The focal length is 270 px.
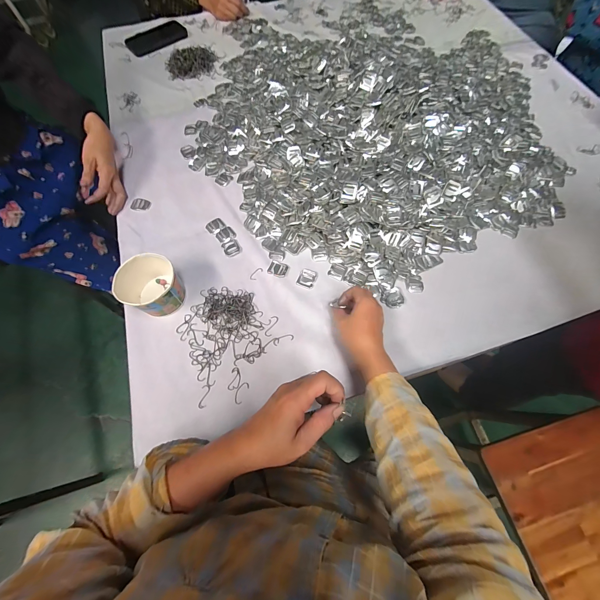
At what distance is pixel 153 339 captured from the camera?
471 mm

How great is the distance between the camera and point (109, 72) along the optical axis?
75.4 centimetres

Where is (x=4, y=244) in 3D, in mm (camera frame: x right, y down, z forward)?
(-708, -132, 658)

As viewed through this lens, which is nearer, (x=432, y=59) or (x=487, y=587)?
(x=487, y=587)

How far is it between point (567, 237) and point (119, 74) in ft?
3.766

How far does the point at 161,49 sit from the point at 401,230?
87.9cm

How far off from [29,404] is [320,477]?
1.483 meters

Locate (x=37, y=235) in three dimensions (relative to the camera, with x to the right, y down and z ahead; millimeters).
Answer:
(-653, -160, 683)

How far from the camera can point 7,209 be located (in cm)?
64.1

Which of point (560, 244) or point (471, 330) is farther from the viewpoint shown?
point (560, 244)

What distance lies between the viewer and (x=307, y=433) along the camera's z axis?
27.1 cm

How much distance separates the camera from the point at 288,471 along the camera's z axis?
42.0cm

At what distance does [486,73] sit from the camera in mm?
725

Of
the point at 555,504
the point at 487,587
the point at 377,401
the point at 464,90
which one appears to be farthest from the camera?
the point at 464,90

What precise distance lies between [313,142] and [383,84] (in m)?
0.192

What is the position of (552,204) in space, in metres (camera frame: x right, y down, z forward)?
(0.522, -0.198, 0.568)

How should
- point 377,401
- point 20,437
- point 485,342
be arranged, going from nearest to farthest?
point 377,401
point 485,342
point 20,437

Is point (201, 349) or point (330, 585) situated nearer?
point (330, 585)

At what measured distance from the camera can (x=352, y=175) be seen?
0.528 metres

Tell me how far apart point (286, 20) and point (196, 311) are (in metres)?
0.944

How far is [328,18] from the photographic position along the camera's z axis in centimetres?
84.9

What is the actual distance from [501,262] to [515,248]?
1.90 inches

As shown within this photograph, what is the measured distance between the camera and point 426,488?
277mm
